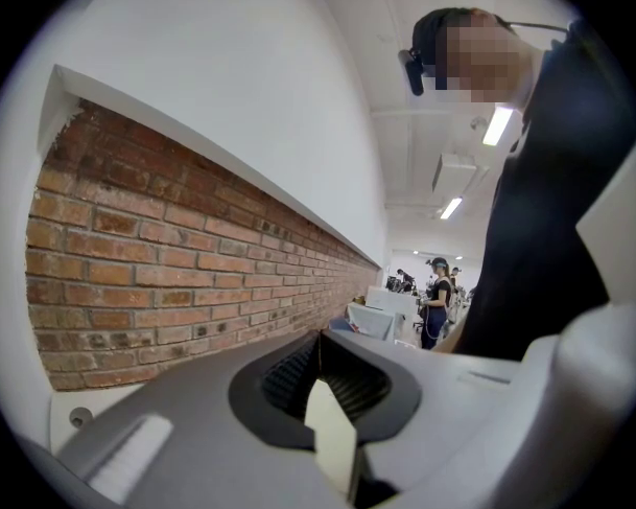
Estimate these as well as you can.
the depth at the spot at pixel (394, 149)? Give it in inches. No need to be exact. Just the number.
82
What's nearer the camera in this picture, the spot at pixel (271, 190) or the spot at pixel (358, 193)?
spot at pixel (271, 190)
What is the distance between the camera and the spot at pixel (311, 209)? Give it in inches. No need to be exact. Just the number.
27
